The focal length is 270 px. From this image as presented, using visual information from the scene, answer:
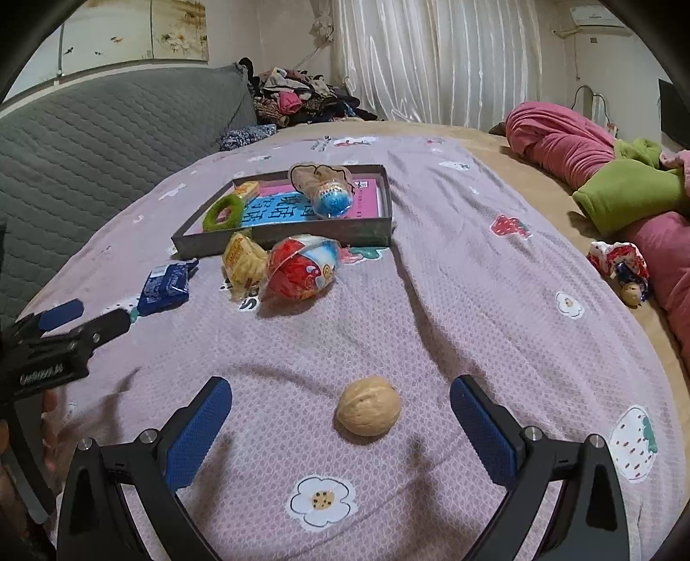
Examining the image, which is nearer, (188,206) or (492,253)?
(492,253)

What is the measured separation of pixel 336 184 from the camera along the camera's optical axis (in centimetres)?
31.4

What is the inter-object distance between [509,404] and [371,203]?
0.325 meters

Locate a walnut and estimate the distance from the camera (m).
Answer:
(368, 406), 0.128 m

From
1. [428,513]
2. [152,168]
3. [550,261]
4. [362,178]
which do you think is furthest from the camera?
[152,168]

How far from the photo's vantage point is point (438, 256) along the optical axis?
25.9cm

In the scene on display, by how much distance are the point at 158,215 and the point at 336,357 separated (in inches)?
21.48

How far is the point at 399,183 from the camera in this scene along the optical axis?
16.74 inches

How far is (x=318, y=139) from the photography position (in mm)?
806

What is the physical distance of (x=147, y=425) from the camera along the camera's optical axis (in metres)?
0.134

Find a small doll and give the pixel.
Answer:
(622, 268)

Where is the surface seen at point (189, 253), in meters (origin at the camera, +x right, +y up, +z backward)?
(-0.216, 0.069, -0.325)

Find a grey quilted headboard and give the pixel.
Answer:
(86, 142)

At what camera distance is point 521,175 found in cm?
51.2

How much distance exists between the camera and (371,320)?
0.658 feet

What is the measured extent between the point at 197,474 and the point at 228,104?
168.5cm

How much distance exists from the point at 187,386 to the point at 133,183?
0.894 metres

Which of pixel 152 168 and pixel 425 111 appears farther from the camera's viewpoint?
pixel 425 111

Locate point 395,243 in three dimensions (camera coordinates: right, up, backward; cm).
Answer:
(5.8, 6.4, -28.6)

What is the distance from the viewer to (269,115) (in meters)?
1.411
